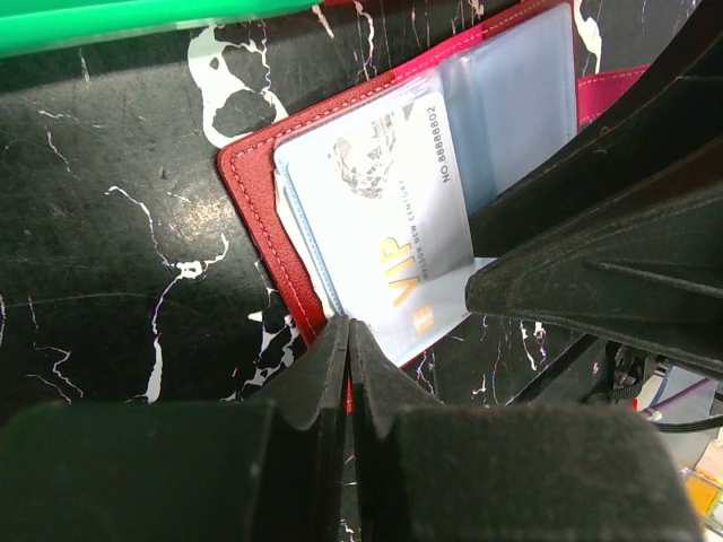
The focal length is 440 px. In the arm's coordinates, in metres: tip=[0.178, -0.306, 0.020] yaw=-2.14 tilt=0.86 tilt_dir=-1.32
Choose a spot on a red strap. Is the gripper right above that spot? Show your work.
Red strap: at (601, 89)
Spot straight below the gripper: (337, 323)
Offset right in the image ≈ 0.151 m
Offset up in the image ≈ 0.086 m
Image right, in the arm's axes = (cos(yaw), sin(yaw)) = (cos(-2.14), sin(-2.14)) = (-0.539, -0.842)
Image up, in the arm's axes = (-sin(yaw), cos(yaw)) = (0.842, -0.539)
Move = offset right × image right + offset up × image up = 0.151 × (-0.539, -0.842) + 0.086 × (0.842, -0.539) = (-0.009, -0.173) m
New position = tip + move = (0.178, -0.306) + (-0.009, -0.173) = (0.169, -0.479) m
Length of the move = √((-0.009)² + (-0.173)²) = 0.173 m
Lined up (within 0.02 m)? 0.173 ≥ 0.02, so no
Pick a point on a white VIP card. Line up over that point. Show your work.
White VIP card: at (373, 183)
Spot straight below the gripper: (337, 323)
Offset right in the image ≈ 0.006 m
Offset up in the image ≈ 0.049 m
Image right, in the arm's axes = (cos(yaw), sin(yaw)) = (cos(-2.14), sin(-2.14)) = (-0.539, -0.842)
Image up, in the arm's axes = (-sin(yaw), cos(yaw)) = (0.842, -0.539)
Move = offset right × image right + offset up × image up = 0.006 × (-0.539, -0.842) + 0.049 × (0.842, -0.539) = (0.038, -0.031) m
New position = tip + move = (0.178, -0.306) + (0.038, -0.031) = (0.216, -0.337) m
Length of the move = √(0.038² + (-0.031)²) = 0.049 m
Lined up to begin with (within 0.02 m)? 0.049 ≥ 0.02, so no
